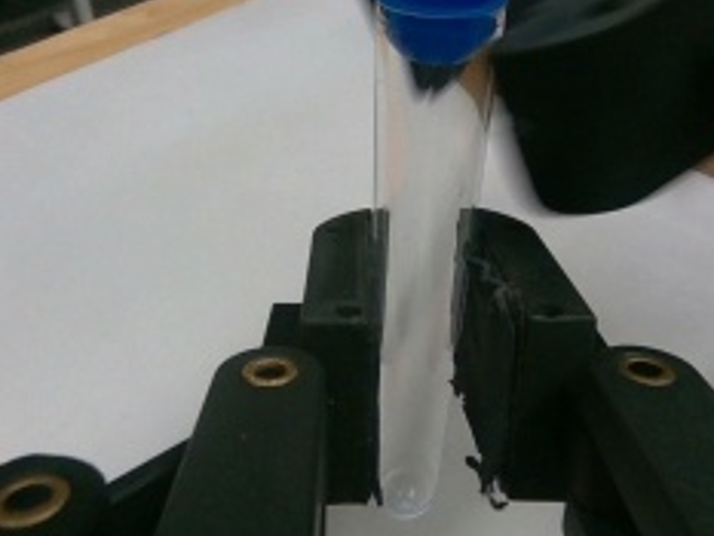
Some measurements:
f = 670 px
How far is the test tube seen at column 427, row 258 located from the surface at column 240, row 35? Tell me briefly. About 42.9 cm, straight-line.
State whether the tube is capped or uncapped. Capped
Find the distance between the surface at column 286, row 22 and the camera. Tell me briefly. Close to 48.3 cm.
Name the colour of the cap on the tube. Blue
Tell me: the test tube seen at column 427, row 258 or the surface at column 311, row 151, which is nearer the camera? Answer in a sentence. The test tube seen at column 427, row 258 sits closer.
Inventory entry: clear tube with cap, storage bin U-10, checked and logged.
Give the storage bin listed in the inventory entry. U-10
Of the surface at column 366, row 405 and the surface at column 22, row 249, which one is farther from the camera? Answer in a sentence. The surface at column 22, row 249, it's more distant.
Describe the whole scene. A black gripper holds a clear, capped tube between its two jaws above a white surface. A blurry black object is at the upper right, and a light wooden edge runs across the upper left corner.
